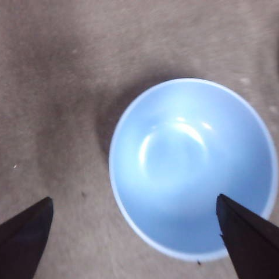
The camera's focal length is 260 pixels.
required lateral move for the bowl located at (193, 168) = Right
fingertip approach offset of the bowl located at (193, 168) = 12.0 cm
